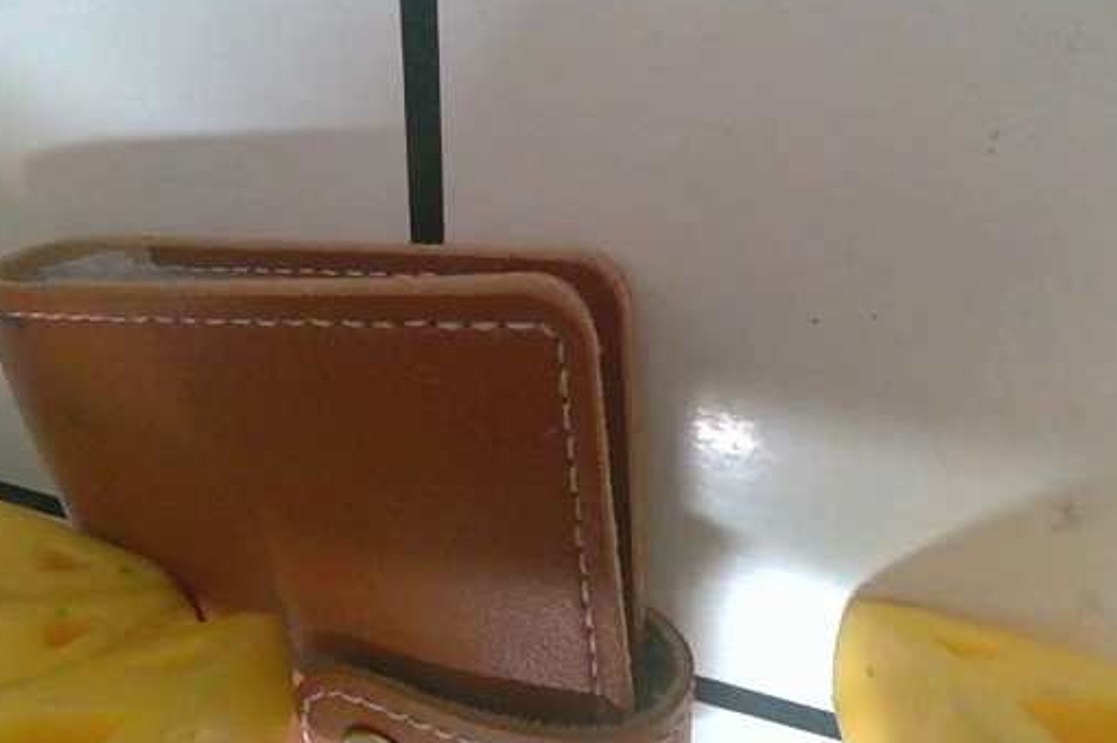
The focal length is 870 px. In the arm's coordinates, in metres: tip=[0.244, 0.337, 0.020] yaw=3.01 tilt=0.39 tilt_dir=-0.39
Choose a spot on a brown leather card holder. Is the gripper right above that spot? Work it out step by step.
Brown leather card holder: at (366, 446)
Where the gripper would land: (562, 655)
Gap right in the image ≈ -0.016 m
Gap up in the image ≈ 0.027 m
Image right, in the arm's axes = (cos(yaw), sin(yaw)) = (cos(3.01), sin(3.01)) = (-0.991, 0.131)
Image up, in the arm's axes = (-sin(yaw), cos(yaw)) = (-0.131, -0.991)
Move = gap right × image right + gap up × image up = -0.016 × (-0.991, 0.131) + 0.027 × (-0.131, -0.991) = (0.012, -0.029) m
Target = tip + move = (0.244, 0.337) + (0.012, -0.029) = (0.256, 0.308) m
Distance to move = √(0.012² + (-0.029)²) = 0.031 m
Lined up (within 0.02 m)? 0.031 ≥ 0.02, so no
